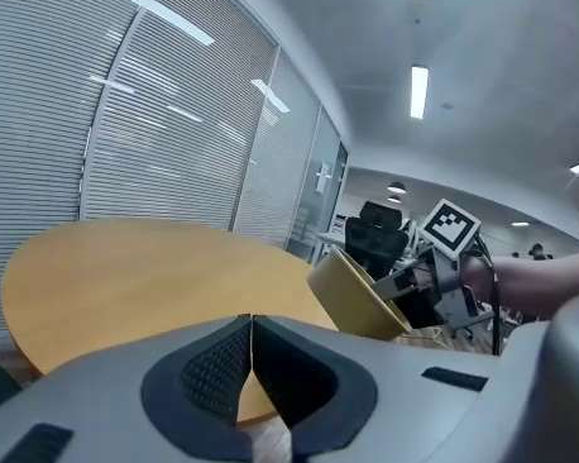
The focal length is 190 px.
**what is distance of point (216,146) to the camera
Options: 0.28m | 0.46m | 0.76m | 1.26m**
1.26m

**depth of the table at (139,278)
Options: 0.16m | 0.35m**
0.35m

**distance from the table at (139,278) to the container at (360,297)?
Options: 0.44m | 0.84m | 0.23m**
0.44m

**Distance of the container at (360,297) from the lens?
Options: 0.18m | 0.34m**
0.18m

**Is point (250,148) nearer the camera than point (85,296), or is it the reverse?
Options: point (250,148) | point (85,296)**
point (85,296)

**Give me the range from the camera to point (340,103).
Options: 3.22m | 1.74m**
3.22m

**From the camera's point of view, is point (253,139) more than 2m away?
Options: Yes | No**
No

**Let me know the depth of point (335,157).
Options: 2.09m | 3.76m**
3.76m

